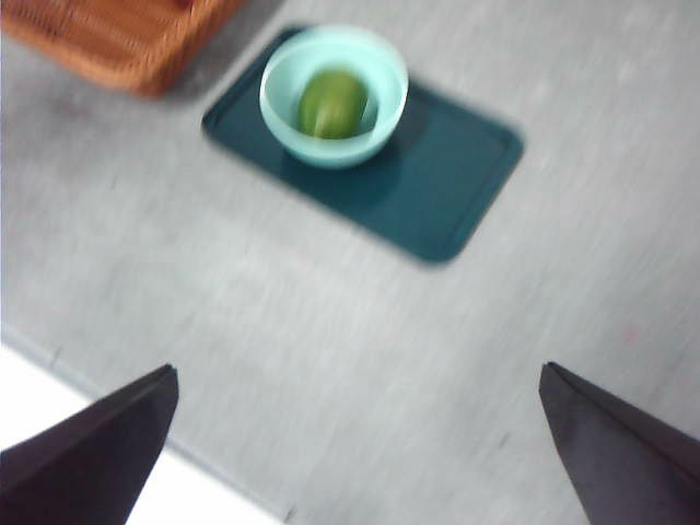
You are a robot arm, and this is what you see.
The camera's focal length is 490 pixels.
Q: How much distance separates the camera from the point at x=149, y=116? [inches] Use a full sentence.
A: From the lens, the point at x=149, y=116 is about 18.3 in away.
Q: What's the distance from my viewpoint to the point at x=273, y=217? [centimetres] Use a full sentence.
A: The point at x=273, y=217 appears at a camera distance of 42.7 cm.
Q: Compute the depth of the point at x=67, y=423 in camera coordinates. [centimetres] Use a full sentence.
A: The depth of the point at x=67, y=423 is 9.1 cm.
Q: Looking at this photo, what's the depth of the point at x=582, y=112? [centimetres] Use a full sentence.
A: Along the camera's viewing axis, the point at x=582, y=112 is 46.2 cm out.
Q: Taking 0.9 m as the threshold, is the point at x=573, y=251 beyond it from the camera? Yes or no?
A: no
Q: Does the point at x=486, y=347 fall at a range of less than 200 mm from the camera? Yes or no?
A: no
